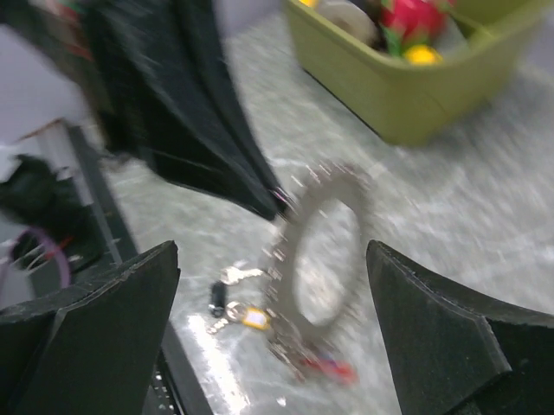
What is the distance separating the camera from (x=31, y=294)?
1.665ft

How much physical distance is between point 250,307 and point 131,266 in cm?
34.8

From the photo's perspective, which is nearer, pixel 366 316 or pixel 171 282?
pixel 171 282

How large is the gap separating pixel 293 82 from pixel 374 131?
0.203 meters

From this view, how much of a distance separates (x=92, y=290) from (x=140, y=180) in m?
0.549

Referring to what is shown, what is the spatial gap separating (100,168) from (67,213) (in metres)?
0.131

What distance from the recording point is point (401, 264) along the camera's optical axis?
4.39 inches

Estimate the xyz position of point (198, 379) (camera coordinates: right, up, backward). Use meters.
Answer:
(-0.102, -0.209, -0.405)

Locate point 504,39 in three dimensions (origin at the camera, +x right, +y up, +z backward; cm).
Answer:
(25.6, 19.4, -39.1)

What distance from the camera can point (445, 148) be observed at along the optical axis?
516 millimetres

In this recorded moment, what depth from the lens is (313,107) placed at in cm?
61.2

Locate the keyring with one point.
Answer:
(322,251)

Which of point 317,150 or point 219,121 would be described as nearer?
point 219,121

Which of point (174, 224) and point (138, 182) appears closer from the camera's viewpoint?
point (174, 224)

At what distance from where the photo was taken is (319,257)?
0.460 meters

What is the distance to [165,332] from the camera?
0.445 m

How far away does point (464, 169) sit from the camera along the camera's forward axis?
1.610 ft

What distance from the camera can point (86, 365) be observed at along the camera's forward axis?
80 mm
